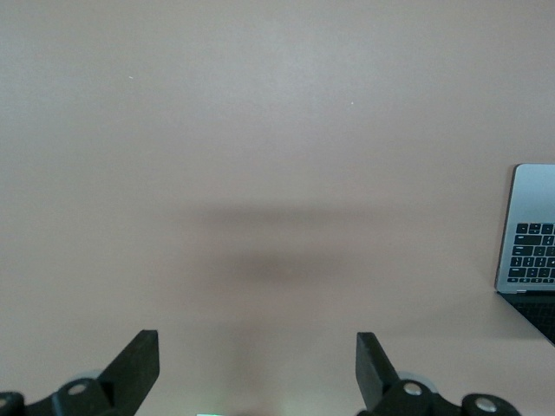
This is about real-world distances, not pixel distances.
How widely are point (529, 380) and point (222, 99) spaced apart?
70.7cm

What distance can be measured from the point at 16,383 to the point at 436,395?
2.624ft

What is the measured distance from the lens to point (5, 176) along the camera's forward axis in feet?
1.759

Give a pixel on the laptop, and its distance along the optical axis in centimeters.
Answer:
(529,250), 52.9 centimeters

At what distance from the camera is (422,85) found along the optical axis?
48.5 centimetres

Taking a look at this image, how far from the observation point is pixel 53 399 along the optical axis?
0.327 feet

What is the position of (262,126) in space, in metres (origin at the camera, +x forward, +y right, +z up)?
(0.506, -0.027, 0.128)

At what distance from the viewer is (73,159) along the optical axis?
527 mm

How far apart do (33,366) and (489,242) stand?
0.830 metres

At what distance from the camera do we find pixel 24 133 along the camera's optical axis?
52.0 cm

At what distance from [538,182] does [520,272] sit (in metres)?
0.147

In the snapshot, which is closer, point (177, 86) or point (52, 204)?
point (177, 86)

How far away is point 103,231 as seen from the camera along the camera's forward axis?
0.552m

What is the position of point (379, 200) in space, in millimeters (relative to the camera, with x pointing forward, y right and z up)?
(525, 155, 17)

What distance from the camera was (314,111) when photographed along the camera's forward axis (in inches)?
19.62

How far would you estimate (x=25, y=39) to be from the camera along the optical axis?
488 millimetres

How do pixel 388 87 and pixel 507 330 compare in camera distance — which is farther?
pixel 507 330

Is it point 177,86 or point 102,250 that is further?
point 102,250
